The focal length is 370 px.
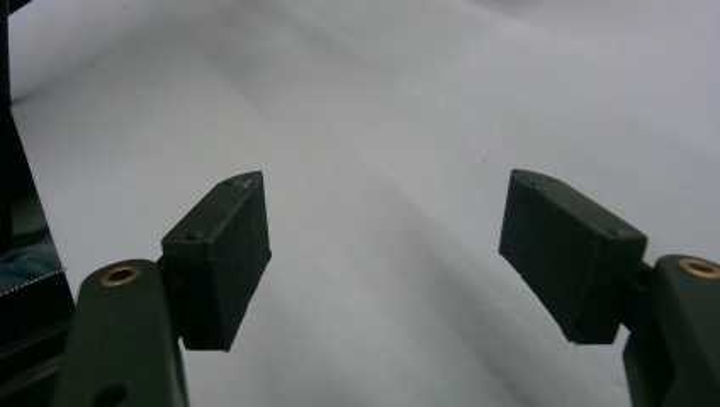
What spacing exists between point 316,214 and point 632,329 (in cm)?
12.9

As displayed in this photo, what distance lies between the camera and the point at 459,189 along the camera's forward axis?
16.4 cm

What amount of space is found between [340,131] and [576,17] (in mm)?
144

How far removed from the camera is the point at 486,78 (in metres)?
0.194

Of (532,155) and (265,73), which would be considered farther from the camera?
(265,73)

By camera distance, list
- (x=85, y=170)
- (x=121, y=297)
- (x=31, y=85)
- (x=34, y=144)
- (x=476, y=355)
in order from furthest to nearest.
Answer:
(x=31, y=85) → (x=34, y=144) → (x=85, y=170) → (x=476, y=355) → (x=121, y=297)

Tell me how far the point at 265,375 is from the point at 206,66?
0.724ft

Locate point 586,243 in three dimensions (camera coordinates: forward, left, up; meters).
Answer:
(0.074, -0.046, -0.008)

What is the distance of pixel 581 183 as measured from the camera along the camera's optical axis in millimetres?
151

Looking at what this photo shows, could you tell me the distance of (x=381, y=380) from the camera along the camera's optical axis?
131 millimetres

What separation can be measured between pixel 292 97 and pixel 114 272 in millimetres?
173

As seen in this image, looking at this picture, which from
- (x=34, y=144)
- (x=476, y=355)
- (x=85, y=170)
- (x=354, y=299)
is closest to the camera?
(x=476, y=355)

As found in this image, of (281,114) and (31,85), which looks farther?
(31,85)

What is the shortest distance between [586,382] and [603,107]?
120 millimetres

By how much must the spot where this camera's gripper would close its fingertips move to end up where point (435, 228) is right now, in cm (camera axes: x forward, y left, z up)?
(4.5, -2.4, -0.4)

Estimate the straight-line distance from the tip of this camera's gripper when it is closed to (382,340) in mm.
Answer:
52

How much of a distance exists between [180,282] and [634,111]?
189 mm

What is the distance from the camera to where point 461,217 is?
0.513 feet

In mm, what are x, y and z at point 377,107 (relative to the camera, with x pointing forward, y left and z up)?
(202, -10, 52)

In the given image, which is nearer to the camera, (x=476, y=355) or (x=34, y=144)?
(x=476, y=355)

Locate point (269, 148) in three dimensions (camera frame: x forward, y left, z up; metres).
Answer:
(0.207, 0.051, 0.031)

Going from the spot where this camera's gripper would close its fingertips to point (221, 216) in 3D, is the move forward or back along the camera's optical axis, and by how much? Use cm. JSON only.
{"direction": "back", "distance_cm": 3.4}

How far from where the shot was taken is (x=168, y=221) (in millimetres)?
198

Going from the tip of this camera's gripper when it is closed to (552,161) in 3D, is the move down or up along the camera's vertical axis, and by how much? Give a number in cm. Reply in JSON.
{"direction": "up", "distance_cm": 2.4}

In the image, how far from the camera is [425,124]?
0.188 m

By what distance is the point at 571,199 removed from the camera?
0.085 metres

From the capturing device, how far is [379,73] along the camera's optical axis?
0.712ft
